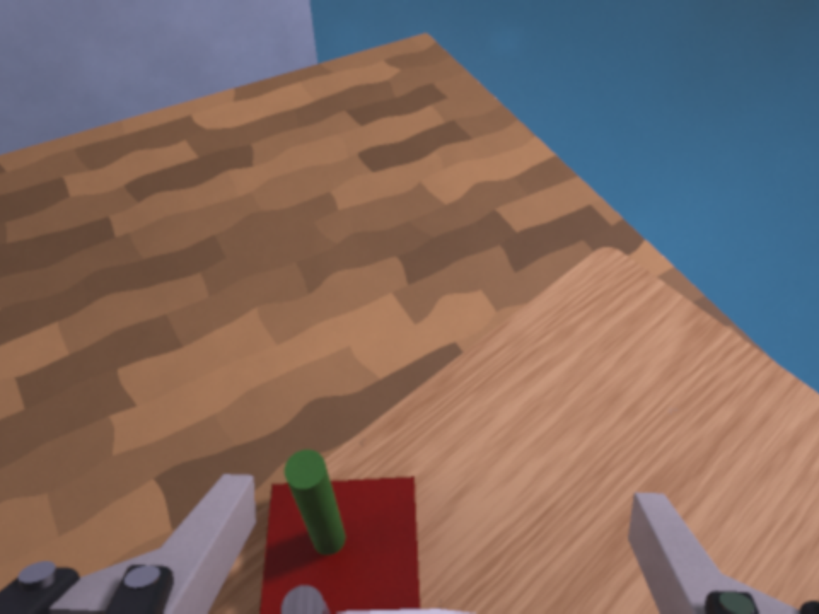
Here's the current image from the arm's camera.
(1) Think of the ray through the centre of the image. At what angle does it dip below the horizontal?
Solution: ~53°.
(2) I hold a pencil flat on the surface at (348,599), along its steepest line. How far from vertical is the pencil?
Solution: ~90°.
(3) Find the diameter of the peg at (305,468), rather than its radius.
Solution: ~10 mm.
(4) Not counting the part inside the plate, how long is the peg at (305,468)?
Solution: ~56 mm.
